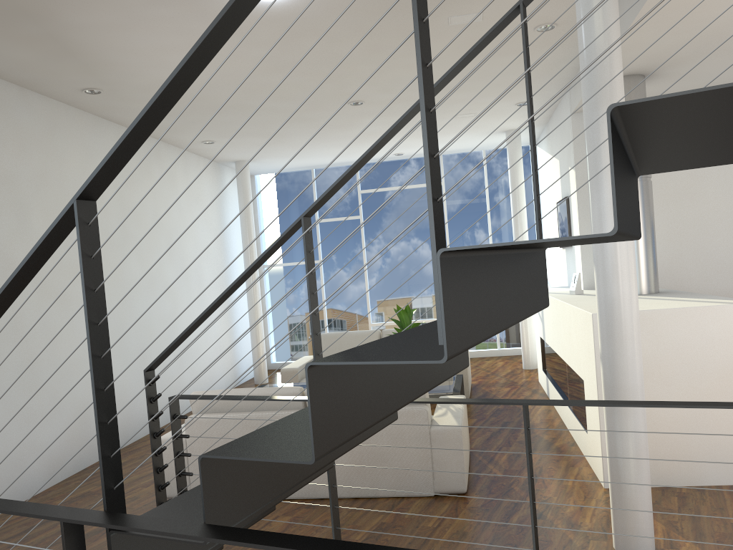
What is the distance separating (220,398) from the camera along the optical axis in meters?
2.25

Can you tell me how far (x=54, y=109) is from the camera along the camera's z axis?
13.5ft

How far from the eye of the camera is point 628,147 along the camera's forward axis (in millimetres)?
1158

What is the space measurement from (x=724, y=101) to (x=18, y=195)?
383cm

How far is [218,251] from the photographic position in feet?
21.7

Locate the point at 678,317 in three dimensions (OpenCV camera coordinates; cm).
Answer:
(146, 12, 296)

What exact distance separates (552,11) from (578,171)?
1774 millimetres

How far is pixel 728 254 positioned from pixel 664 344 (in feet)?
6.49

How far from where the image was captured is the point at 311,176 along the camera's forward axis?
7729mm

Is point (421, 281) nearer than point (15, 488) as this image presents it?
No

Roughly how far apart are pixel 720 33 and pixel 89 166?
3.96m

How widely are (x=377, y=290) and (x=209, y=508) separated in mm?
6525

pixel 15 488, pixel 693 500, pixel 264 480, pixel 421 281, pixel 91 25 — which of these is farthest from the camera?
pixel 421 281

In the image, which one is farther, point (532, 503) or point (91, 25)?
point (91, 25)

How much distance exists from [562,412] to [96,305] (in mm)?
3642

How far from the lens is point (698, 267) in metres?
4.58

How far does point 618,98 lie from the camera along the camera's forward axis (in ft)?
7.53

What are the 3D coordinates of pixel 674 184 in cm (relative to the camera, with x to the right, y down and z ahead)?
(224, -78, 461)

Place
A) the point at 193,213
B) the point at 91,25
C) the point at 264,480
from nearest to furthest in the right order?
the point at 264,480 < the point at 91,25 < the point at 193,213

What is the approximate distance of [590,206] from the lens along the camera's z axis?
2.38 meters

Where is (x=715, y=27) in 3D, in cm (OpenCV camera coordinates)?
(174, -132, 316)

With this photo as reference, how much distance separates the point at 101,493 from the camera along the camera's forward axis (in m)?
3.59

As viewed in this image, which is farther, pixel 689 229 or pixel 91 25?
pixel 689 229
